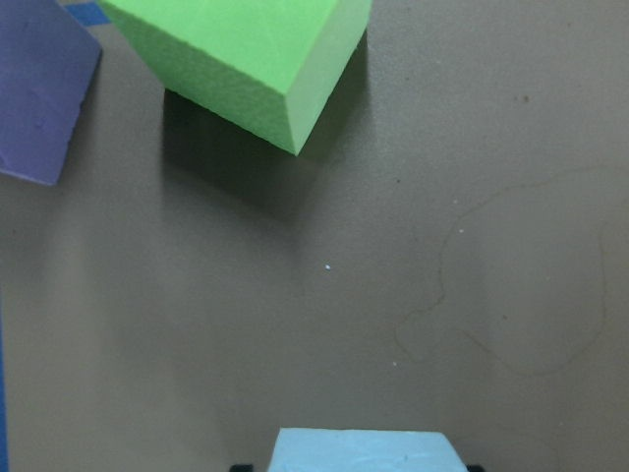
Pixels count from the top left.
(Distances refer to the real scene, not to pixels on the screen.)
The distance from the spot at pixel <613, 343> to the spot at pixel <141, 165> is 0.190 m.
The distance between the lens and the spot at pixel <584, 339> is 0.167 m.
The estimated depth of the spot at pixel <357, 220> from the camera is 0.173 m.
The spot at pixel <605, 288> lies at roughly 0.168 m from the camera.
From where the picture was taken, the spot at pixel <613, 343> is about 0.166 m away.
